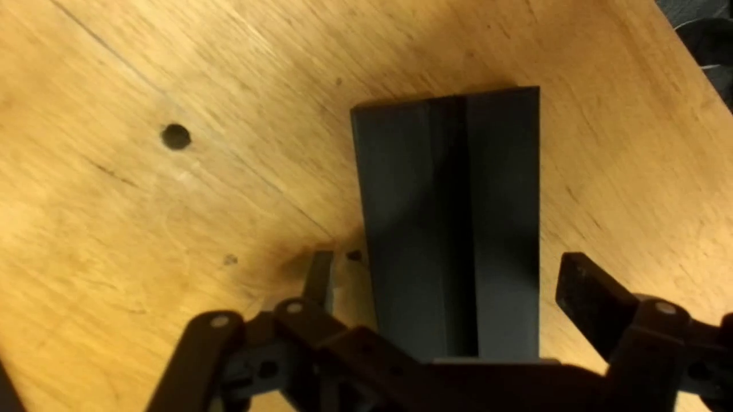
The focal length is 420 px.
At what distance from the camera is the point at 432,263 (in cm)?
14.9

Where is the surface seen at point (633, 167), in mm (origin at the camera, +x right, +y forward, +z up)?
(104, 166, 16)

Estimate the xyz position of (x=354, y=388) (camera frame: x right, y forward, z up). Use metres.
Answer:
(-0.003, 0.086, -0.037)

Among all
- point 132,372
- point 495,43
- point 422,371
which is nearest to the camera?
point 422,371

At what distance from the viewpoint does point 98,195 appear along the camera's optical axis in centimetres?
14.9

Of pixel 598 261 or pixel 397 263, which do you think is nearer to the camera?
pixel 397 263

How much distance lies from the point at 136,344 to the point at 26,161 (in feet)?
0.256

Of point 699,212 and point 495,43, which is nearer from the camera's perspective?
point 495,43

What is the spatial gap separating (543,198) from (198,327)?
13.2 cm

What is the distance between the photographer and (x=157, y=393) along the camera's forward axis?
8.4cm

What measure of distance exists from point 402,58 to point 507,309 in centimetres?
9.9

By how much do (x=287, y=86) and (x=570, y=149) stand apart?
0.356 feet

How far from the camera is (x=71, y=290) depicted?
0.158 m

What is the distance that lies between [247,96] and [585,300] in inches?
5.24

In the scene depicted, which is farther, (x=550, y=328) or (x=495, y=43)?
(x=550, y=328)

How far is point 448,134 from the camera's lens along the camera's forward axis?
142 millimetres

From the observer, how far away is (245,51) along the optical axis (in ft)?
0.460

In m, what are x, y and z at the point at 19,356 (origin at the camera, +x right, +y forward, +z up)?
(-0.135, 0.163, -0.057)

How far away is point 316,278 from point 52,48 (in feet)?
0.366

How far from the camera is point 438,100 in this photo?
140mm

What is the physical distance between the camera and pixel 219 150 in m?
0.149

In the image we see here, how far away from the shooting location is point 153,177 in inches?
5.87

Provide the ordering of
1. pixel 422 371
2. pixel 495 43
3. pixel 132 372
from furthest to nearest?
pixel 132 372 → pixel 495 43 → pixel 422 371
